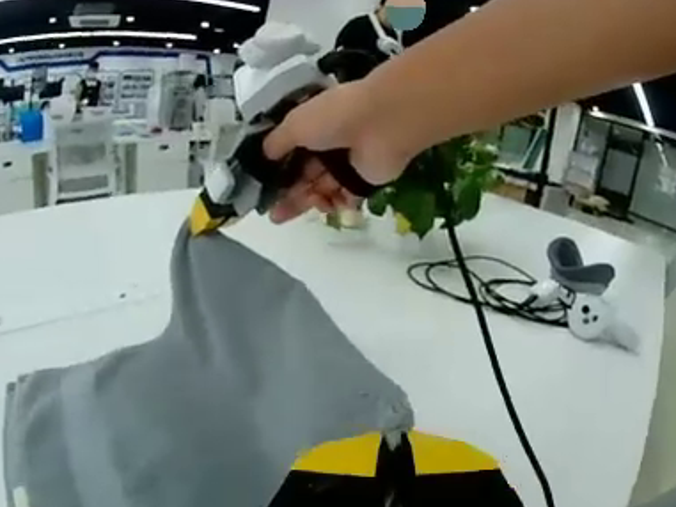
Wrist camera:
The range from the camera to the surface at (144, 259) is 59 centimetres.
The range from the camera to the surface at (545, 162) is 171 centimetres.
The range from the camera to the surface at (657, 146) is 438 centimetres.
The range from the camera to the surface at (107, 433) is 25 centimetres.
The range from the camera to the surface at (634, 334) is 45 centimetres.
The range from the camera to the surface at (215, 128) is 259 centimetres.
